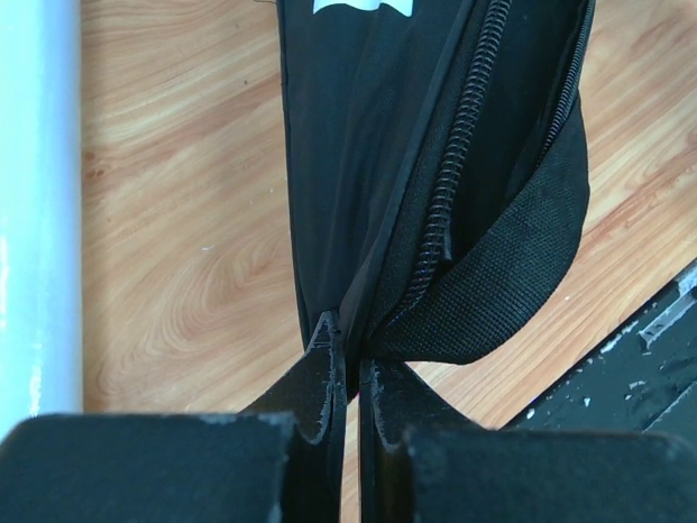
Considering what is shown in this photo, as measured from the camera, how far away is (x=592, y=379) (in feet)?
1.083

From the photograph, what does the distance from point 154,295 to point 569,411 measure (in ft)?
0.909

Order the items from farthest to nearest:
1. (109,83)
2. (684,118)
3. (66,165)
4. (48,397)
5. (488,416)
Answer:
(684,118) > (488,416) > (109,83) > (66,165) > (48,397)

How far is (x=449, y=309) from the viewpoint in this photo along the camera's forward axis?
0.107 meters

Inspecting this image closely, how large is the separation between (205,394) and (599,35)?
1.275 feet

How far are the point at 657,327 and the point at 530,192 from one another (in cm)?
30.5

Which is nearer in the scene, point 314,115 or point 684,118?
point 314,115

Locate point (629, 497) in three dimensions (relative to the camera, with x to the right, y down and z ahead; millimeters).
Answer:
(18, 15, 30)

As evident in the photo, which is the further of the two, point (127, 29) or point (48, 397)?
point (127, 29)

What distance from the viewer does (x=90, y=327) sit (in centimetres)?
27.0

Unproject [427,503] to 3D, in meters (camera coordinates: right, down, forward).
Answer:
(0.005, 0.016, 0.031)

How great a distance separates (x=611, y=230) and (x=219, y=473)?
381mm

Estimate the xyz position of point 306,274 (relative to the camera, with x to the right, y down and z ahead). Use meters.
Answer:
(-0.013, 0.004, 0.149)

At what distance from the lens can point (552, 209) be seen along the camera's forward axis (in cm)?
11.3

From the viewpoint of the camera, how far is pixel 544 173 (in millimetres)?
114

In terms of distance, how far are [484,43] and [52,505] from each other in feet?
0.372

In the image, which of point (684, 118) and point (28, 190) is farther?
point (684, 118)

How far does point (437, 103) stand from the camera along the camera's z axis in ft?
0.364

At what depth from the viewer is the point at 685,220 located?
14.48 inches

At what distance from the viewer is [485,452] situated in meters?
0.032

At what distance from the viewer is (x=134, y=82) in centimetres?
29.4

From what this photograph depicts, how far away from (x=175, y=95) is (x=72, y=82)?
5.8 cm

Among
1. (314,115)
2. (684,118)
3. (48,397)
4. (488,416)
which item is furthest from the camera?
(684,118)
